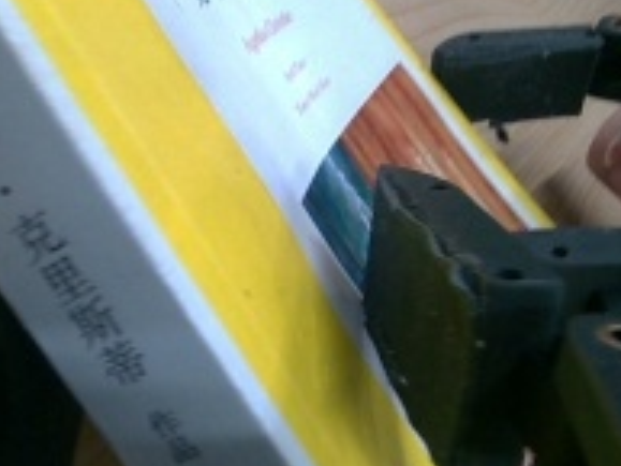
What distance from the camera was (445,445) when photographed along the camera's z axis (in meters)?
0.079

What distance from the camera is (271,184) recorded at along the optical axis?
4.14 inches

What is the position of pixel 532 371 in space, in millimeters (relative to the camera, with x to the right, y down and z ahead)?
(22, 14, 75)

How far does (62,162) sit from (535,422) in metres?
0.053

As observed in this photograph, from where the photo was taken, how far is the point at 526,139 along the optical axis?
0.260 metres

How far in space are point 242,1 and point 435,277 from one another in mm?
72

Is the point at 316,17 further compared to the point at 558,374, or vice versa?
the point at 316,17

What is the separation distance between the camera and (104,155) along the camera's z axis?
0.194ft

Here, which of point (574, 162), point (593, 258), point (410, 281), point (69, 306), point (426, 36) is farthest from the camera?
point (574, 162)

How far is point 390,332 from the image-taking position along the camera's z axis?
0.093 m

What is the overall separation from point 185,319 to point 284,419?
0.017 metres

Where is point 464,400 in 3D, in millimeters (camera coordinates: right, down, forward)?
(15, 17, 74)

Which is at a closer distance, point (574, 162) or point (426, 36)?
point (426, 36)

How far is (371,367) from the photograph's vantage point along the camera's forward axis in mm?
100

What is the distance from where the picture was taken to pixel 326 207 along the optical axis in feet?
0.396

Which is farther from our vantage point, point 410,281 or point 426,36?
point 426,36

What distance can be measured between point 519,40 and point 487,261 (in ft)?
0.412

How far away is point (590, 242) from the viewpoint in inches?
5.24

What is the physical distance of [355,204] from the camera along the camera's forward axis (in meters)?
0.130

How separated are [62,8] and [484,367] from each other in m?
0.054

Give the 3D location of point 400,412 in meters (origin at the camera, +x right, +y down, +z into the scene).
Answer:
(0.013, 0.027, 0.108)

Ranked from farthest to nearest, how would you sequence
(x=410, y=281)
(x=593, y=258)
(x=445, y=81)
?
(x=445, y=81) > (x=593, y=258) > (x=410, y=281)

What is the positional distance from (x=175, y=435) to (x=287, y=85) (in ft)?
0.245
